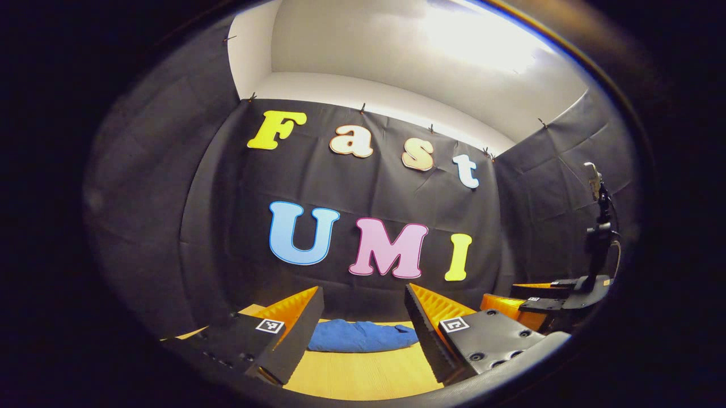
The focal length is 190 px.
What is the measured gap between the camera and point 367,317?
77.5 centimetres

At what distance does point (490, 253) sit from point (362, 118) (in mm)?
1353

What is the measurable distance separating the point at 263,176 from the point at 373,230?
711mm

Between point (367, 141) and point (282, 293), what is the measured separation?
1.100m

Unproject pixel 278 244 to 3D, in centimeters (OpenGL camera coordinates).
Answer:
(-42.2, -21.6, -83.2)

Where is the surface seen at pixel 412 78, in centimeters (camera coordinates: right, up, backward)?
(56.4, 163.0, -148.1)

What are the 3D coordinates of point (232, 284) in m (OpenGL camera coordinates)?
(-0.737, -0.504, -0.748)

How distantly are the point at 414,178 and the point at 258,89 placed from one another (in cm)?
189.3

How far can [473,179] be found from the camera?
3.477 feet

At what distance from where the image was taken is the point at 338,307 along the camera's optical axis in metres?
0.776

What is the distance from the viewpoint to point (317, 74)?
1425 millimetres

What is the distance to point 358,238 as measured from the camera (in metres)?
0.881

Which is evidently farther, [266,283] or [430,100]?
[430,100]

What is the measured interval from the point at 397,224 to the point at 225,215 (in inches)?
38.52

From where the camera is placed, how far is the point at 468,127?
1.503 metres

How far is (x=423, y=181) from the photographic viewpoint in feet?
3.339

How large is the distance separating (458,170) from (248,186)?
1.321 m

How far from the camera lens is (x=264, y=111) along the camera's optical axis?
1071 mm

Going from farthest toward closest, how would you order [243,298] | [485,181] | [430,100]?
[430,100], [485,181], [243,298]

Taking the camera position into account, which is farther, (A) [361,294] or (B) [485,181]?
(B) [485,181]

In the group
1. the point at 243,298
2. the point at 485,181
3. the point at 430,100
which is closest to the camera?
the point at 243,298

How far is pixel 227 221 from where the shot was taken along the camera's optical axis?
2.729 feet

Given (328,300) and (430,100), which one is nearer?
(328,300)
